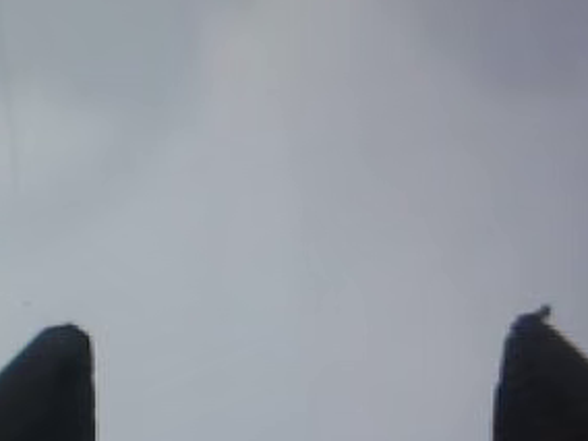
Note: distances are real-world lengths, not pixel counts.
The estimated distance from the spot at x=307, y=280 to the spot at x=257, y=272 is 0.5 in.
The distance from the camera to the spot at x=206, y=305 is 9.5 in.
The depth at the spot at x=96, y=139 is 9.1 in.
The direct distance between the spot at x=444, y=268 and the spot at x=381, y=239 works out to 0.7 in.
